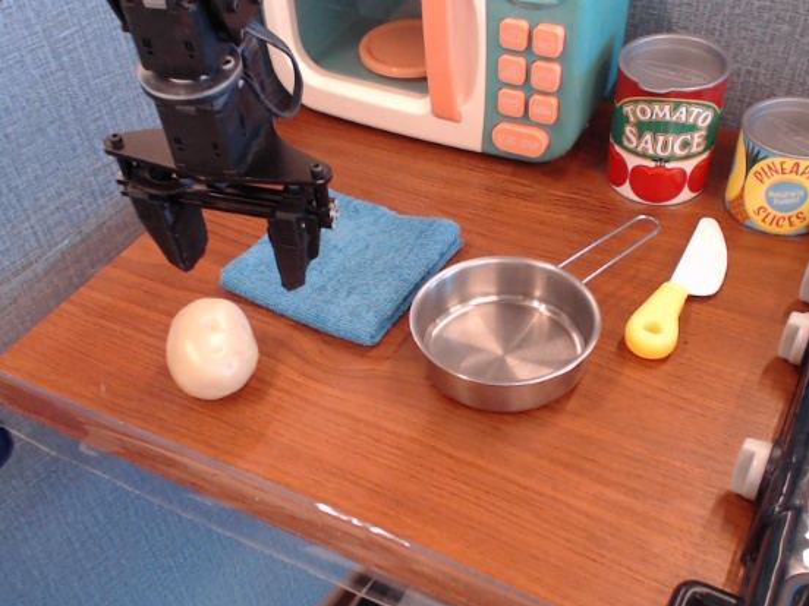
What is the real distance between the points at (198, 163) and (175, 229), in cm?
5.1
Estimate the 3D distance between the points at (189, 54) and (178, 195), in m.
0.084
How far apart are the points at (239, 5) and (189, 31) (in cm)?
2.4
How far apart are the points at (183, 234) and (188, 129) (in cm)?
7.4
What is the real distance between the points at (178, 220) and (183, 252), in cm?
1.7
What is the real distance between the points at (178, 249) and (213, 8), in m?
0.127
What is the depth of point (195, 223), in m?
0.430
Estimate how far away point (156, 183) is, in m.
0.396
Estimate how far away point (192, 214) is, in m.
0.425
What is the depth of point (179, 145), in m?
0.366
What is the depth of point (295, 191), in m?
0.383
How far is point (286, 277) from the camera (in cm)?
41.3
